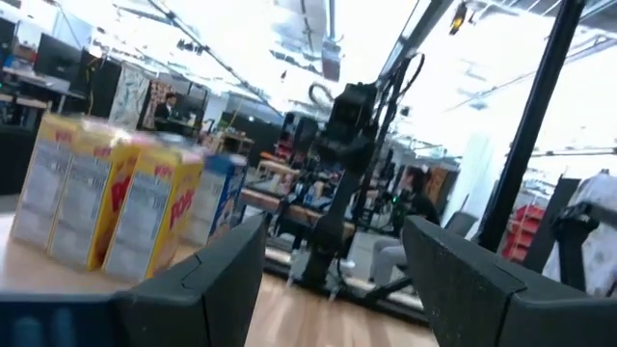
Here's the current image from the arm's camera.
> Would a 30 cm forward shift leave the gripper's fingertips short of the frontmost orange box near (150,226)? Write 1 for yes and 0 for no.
0
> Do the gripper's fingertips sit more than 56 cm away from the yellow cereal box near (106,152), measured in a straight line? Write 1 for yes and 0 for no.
0
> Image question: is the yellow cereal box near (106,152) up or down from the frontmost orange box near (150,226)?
Up.
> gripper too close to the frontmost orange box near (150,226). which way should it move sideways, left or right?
Right.
